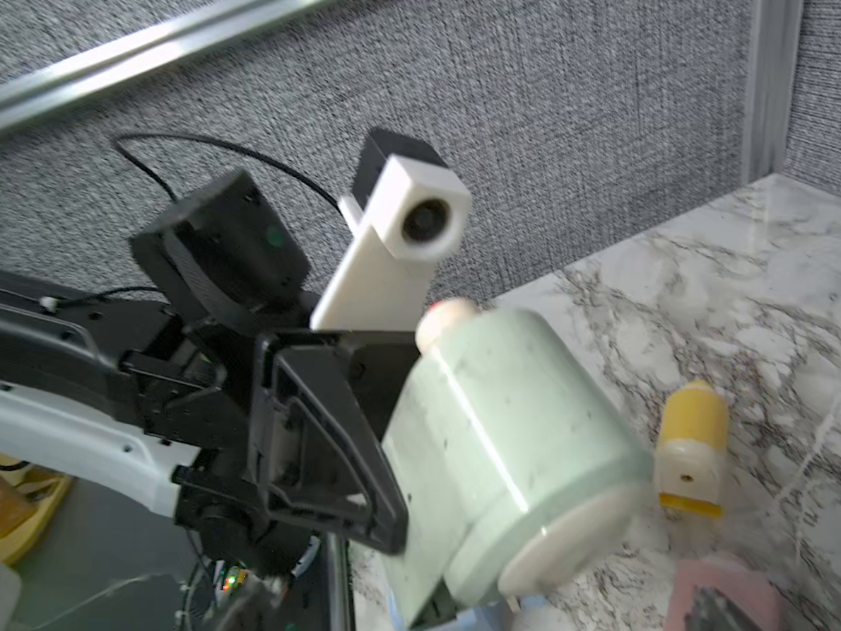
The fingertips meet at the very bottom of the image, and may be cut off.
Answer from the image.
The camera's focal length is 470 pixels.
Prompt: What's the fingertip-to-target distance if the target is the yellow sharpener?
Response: about 28.0cm

